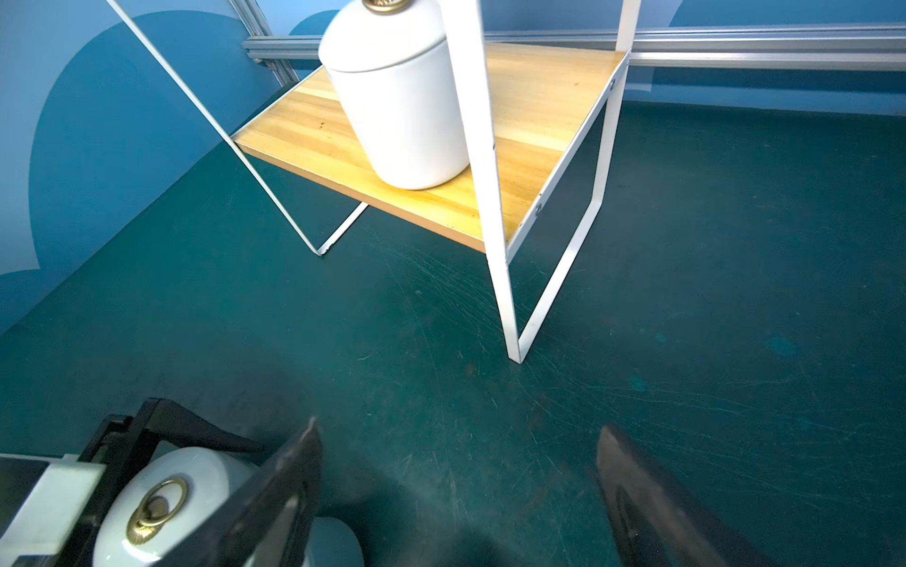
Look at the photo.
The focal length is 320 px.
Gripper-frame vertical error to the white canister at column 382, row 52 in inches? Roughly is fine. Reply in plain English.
Viewed through the wrist-mounted camera, the white canister at column 382, row 52 is displaced vertically from the gripper's boresight by 4 inches up.
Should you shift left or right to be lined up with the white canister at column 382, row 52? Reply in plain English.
The side of the gripper that the white canister at column 382, row 52 is on is the left.
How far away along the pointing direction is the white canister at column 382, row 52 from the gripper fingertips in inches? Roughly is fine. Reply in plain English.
To be level with the white canister at column 382, row 52, the gripper must still advance 4 inches.
